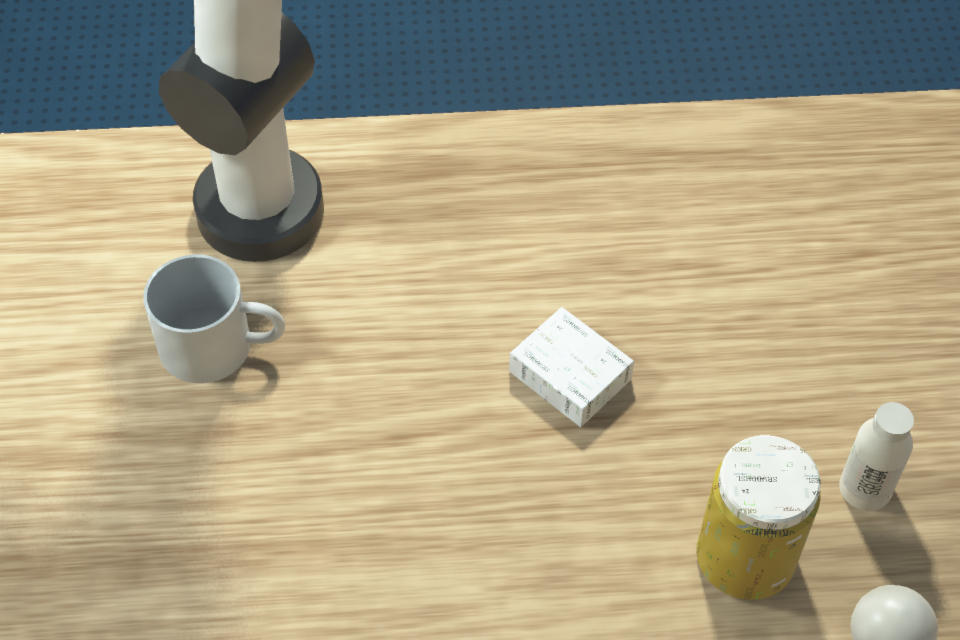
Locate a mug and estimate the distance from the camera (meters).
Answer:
[199,305], 1.458 meters

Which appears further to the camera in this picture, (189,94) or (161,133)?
(161,133)

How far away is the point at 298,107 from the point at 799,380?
124.5cm

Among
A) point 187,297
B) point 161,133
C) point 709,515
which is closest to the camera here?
point 709,515

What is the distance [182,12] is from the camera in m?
2.58

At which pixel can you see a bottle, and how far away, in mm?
[878, 458], 1284 mm

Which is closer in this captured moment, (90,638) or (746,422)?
(90,638)

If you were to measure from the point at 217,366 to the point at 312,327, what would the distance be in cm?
10.0

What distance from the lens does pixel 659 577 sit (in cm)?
131.3

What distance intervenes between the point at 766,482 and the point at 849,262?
0.37 metres

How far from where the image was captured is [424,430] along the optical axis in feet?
4.57

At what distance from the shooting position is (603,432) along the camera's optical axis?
139.2 centimetres

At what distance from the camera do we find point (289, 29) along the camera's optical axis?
135.8cm

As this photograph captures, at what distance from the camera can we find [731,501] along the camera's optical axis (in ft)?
3.94

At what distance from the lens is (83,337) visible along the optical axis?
4.746 ft

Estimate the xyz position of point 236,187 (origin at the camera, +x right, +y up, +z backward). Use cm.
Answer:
(-22.2, 12.1, -144.5)

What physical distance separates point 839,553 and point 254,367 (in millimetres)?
536

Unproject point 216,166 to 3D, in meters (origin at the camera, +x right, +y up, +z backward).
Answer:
(-0.239, 0.139, -1.443)

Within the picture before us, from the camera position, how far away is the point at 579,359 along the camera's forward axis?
1.40 metres
